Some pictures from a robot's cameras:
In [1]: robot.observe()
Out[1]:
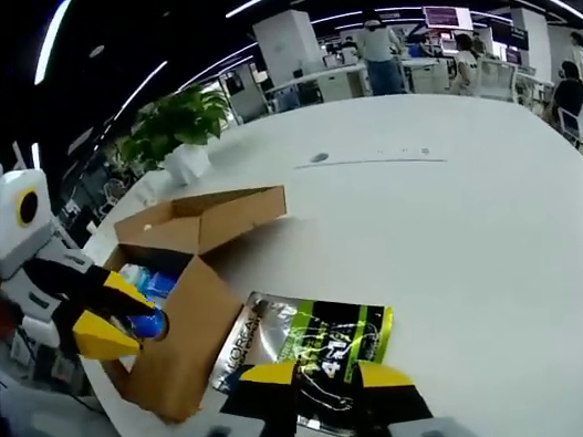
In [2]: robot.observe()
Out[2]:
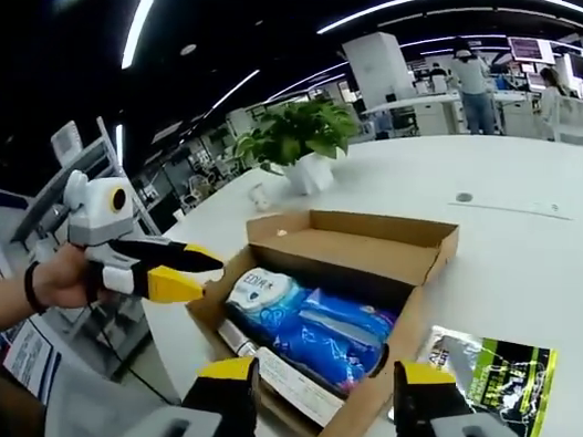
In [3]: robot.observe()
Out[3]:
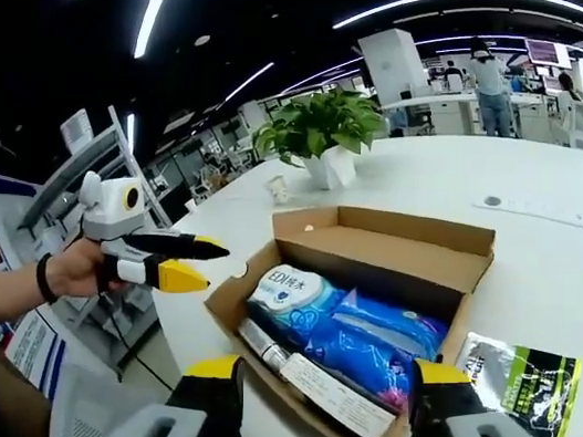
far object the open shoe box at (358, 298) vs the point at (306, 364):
open shoe box at (358, 298)
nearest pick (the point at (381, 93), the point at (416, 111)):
point at (416, 111)
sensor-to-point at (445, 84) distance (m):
3.66
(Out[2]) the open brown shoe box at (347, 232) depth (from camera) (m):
0.41
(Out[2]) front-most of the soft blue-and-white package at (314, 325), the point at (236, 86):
soft blue-and-white package at (314, 325)
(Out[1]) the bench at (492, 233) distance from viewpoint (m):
0.19
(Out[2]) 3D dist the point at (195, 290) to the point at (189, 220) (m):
1.25
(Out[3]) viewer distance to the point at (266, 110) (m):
6.23
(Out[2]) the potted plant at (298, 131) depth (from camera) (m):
0.62
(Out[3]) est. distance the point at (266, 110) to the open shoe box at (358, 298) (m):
6.86
